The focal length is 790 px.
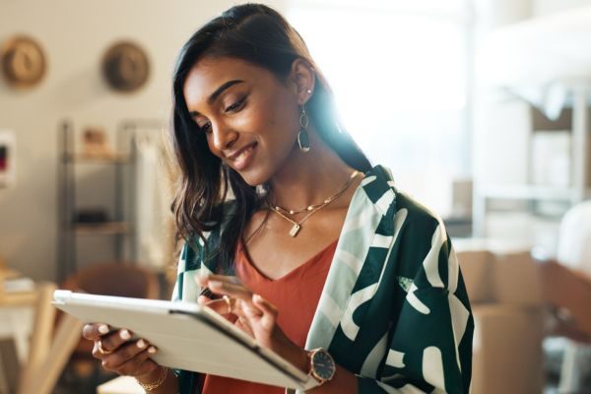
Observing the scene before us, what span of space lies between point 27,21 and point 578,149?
13.4 feet

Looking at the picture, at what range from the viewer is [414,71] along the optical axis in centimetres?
754

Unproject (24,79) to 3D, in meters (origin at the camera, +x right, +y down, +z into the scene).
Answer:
(-2.04, -0.88, 5.90)

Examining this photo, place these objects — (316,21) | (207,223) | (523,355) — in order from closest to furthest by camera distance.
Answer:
(207,223)
(523,355)
(316,21)

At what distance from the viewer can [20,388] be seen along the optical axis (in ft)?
12.4

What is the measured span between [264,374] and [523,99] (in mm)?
5163

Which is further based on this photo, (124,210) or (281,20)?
(124,210)

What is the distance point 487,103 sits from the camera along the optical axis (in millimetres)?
6223

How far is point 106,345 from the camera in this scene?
4.09ft

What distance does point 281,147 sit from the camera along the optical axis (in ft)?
4.62

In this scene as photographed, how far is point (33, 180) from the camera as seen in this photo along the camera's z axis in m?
6.04

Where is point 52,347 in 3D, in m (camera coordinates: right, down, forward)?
(-1.13, 0.70, 3.66)

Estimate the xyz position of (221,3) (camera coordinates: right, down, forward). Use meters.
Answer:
(-0.63, -1.64, 6.68)

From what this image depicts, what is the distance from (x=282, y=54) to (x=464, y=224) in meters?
6.01

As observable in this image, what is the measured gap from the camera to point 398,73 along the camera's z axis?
7465 mm

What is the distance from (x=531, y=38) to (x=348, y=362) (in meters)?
3.80

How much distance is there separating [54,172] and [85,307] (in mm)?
5212

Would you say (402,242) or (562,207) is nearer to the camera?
(402,242)

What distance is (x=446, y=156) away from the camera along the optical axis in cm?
787

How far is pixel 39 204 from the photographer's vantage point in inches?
239

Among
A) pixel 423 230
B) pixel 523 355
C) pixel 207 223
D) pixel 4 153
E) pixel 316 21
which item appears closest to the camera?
pixel 423 230

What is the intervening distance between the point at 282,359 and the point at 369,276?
323 millimetres

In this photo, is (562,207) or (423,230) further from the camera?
(562,207)
